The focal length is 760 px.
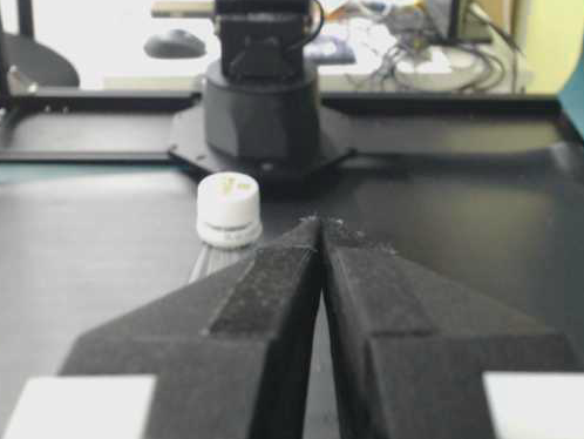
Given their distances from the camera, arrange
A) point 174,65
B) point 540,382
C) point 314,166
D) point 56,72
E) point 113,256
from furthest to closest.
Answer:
1. point 56,72
2. point 174,65
3. point 314,166
4. point 113,256
5. point 540,382

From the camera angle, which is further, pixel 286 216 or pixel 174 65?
pixel 174 65

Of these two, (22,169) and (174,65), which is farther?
(174,65)

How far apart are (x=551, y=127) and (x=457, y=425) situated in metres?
0.93

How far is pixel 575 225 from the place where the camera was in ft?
2.42

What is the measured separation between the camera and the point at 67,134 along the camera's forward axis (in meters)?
0.93

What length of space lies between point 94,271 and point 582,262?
1.435 feet

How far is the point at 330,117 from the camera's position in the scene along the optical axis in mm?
921

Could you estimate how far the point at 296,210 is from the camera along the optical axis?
76.9cm

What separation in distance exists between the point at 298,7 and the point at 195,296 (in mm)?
666

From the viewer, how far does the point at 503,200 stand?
784 mm

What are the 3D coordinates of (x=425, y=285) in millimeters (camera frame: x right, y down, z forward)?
(19, 9, 108)

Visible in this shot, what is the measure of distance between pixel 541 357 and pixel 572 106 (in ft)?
3.12

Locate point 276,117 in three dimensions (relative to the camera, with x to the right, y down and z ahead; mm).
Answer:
(-16, -103, 775)

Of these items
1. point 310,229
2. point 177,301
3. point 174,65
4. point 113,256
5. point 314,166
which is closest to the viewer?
point 177,301

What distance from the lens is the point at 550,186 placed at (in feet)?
2.65

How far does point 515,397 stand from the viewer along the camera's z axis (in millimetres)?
76

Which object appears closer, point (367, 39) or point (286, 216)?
point (286, 216)

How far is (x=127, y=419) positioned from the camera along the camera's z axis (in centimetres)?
7.8

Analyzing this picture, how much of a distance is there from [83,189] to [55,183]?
0.116 ft

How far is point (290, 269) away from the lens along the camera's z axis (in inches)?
4.65

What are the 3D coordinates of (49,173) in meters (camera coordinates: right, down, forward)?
(-0.266, -0.051, 0.846)

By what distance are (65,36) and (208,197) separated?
2171mm
